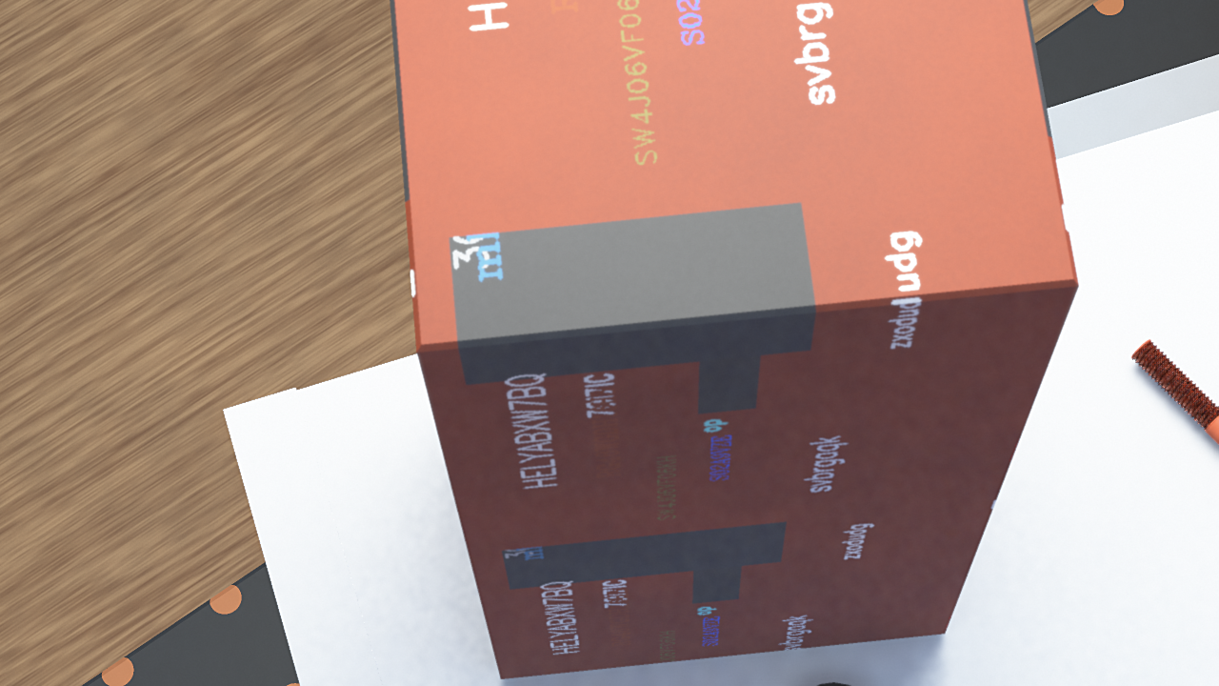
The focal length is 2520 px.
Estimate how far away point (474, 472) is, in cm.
39.4
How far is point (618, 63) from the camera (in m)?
0.36
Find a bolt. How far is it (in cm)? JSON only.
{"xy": [1179, 387], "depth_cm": 53.0}
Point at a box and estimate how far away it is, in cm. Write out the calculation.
Position in the image: (726, 310)
Edges: (416, 342), (1076, 291)
Size in pixels = √((1076 − 416)² + (342 − 291)²) = 662 px
Real size ≈ 9.1 cm
Depth = focal length × real size ÷ size in pixels = 2520 × 9.1 ÷ 662 = 34.6 cm
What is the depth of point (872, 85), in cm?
35.8
